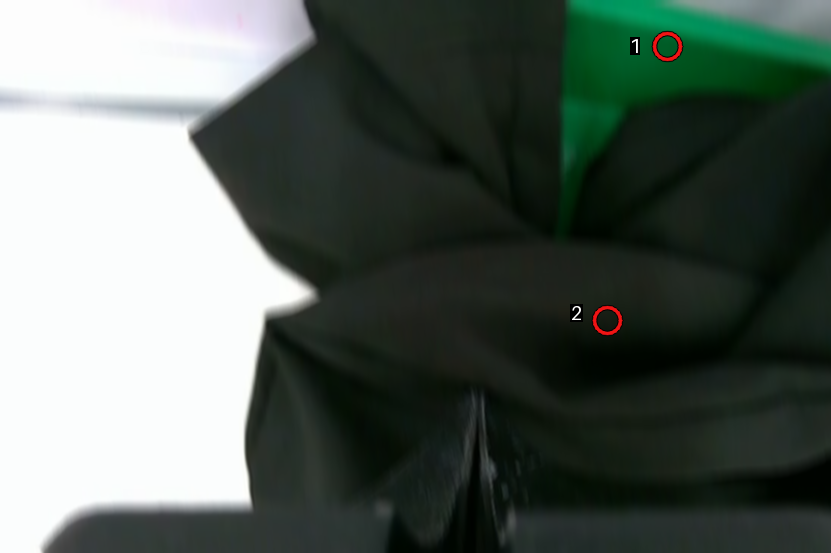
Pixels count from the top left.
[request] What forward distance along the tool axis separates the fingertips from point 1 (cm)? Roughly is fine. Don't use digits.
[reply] Fifteen centimetres.
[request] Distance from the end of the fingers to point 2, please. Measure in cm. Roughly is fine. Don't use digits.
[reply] Four centimetres.
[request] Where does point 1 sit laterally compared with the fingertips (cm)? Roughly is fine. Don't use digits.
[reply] Eight centimetres right.
